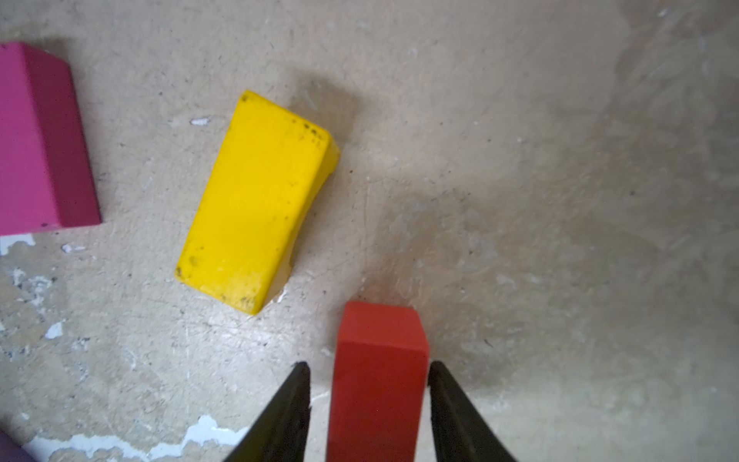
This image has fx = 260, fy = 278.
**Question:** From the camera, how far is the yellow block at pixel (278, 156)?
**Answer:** About 7.6 cm.

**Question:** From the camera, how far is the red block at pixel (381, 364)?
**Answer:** About 8.2 cm.

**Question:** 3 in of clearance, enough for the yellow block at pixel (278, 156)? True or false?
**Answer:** True

